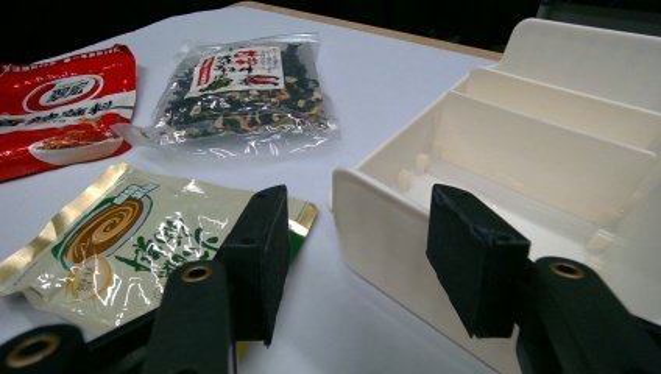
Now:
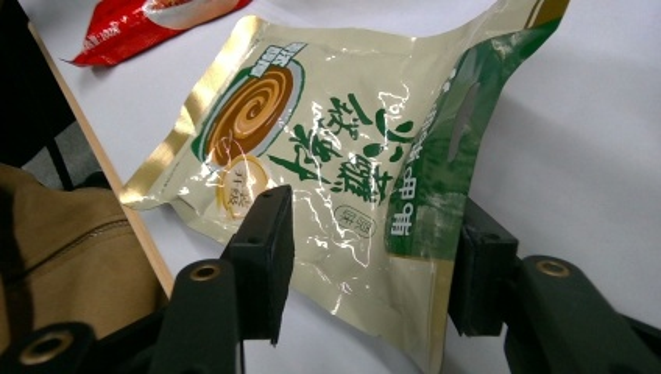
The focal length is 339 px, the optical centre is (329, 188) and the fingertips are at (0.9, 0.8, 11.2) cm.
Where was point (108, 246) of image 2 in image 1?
out of view
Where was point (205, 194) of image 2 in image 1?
[55, 284]
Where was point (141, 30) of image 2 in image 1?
[21, 162]
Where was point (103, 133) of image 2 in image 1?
out of view
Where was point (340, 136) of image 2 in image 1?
[168, 243]
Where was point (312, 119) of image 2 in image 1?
[152, 232]
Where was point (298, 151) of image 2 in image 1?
[137, 253]
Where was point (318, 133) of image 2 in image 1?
[154, 241]
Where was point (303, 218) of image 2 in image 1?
[133, 295]
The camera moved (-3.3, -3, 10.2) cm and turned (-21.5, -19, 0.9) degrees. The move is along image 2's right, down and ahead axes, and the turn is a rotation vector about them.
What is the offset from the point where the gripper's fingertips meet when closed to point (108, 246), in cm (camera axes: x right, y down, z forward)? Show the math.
Match in image 1: out of view, so can't triangulate
Depth by eye ≈ 19.4 cm
Right of the camera ≈ -12.8 cm
Down from the camera ≈ 3.4 cm
Offset = (right, down, depth) − fingertips = (-12.8, 3.4, 19.4) − (0.9, 0.8, 11.2) = (-13.7, 2.6, 8.2) cm
Between the fingers? no
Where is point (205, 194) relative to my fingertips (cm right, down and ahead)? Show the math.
Match in image 1: (55, 284)
Lens distortion: small
With the camera's turn undone = (55, 284) rotated by (21.5, 19, -0.9) degrees = (212, 151)
Parallax in y = 151 − 194 = -43 px
Pixels from centre = 151 − 188 = -37 px
Depth = (focal length × move down − pixels from centre × move ahead) ÷ parallax = (339 × (-3) − (-37) × 10.2) ÷ (-43) = (-1017 − (-377.4)) ÷ (-43) = -639.6 ÷ (-43) = 14.9 cm
Right of the camera = (x − centre x) × depth ÷ focal length = (205 − 329) × 14.9 ÷ 339 = -5.5 cm
Down from the camera = (y − centre y) × depth ÷ focal length = (194 − 188) × 14.9 ÷ 339 = 0.3 cm
Offset = (right, down, depth) − fingertips = (-5.5, 0.3, 14.9) − (0.9, 0.8, 11.2) = (-6.4, -0.5, 3.7) cm
Between the fingers? no
